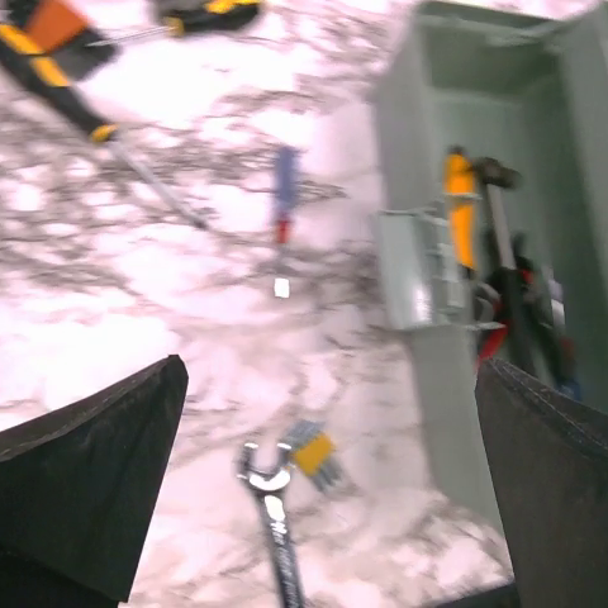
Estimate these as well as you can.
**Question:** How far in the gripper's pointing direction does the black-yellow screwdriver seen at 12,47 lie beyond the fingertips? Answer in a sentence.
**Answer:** Along where the gripper points, the separation between its tips and the black-yellow screwdriver seen at 12,47 is 28.2 cm.

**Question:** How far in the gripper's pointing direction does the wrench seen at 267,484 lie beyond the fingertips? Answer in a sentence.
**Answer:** Along where the gripper points, the separation between its tips and the wrench seen at 267,484 is 6.5 cm.

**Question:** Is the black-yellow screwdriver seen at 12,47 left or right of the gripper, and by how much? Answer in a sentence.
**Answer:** Centering the tool tip on the black-yellow screwdriver seen at 12,47 calls for a sideways translation of 23.4 cm to the left.

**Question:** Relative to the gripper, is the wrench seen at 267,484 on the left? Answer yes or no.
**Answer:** yes

